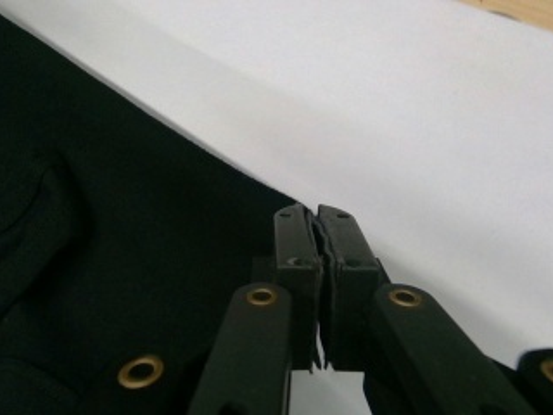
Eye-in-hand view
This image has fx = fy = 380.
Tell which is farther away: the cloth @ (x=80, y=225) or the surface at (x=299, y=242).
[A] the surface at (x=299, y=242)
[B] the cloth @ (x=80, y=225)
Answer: B
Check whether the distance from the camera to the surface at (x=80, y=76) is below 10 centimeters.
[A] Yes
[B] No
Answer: B
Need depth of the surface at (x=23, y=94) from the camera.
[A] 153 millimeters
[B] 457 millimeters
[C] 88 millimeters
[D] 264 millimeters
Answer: D
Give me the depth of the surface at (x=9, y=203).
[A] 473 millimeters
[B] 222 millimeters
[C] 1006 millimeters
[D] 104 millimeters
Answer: B
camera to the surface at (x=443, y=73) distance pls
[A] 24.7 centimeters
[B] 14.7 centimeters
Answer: A
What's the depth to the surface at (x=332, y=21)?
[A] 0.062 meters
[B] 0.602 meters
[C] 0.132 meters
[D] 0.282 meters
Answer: D
